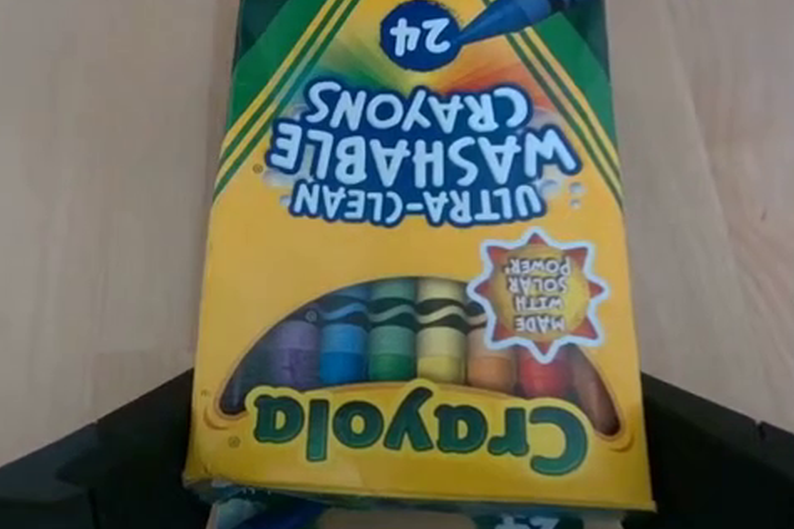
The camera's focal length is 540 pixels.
Estimate the vertical offset, in the tool frame, from the end-effector axis to the box at pixel [416, 230].
The box at pixel [416, 230] is 1.3 in up.
